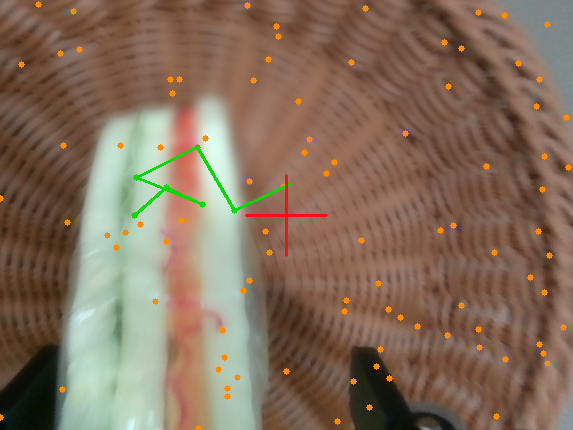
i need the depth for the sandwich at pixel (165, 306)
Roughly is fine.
130 millimetres.
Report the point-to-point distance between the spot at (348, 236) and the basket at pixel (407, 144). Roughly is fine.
47 millimetres.
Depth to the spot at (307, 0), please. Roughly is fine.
182 millimetres.
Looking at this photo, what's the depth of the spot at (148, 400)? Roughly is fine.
118 millimetres.
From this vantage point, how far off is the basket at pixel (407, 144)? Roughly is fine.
211 millimetres.
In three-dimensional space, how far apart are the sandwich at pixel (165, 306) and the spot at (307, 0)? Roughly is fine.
125 millimetres.
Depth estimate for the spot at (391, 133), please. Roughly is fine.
210 millimetres.
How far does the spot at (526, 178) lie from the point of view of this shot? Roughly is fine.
184 millimetres.
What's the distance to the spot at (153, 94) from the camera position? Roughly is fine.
194 millimetres.
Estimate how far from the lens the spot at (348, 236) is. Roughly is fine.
216 millimetres.
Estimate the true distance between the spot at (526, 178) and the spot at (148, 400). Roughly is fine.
151 millimetres.
